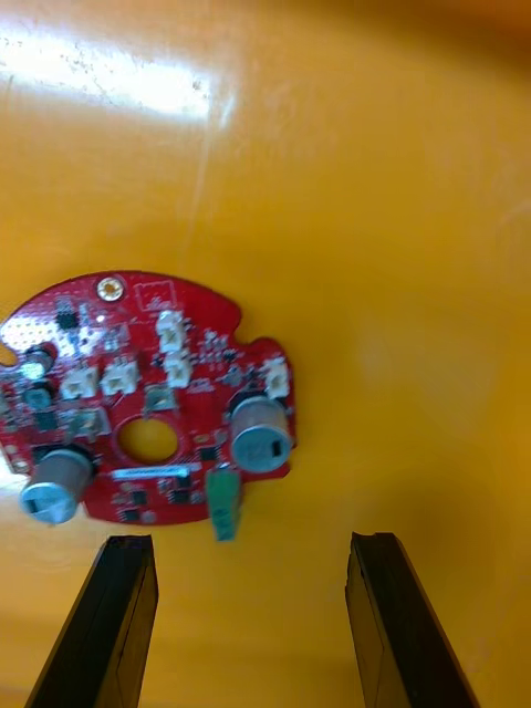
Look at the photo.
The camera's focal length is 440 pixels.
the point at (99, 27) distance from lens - 4 in
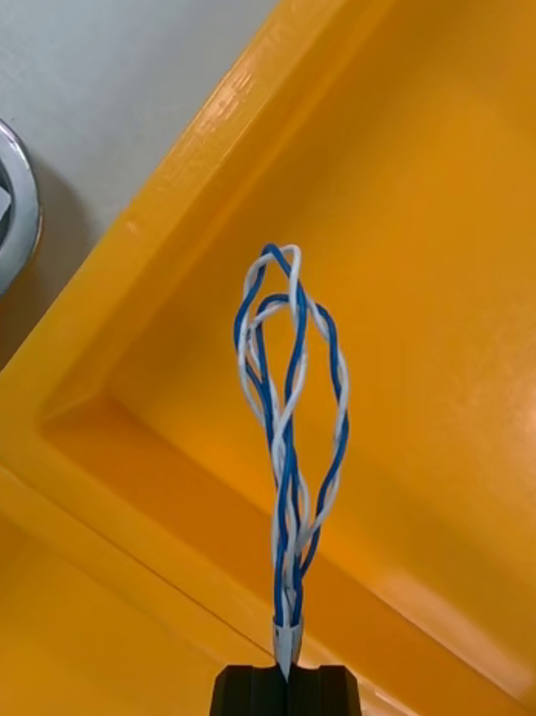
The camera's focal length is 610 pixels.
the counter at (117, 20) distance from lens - 10 in
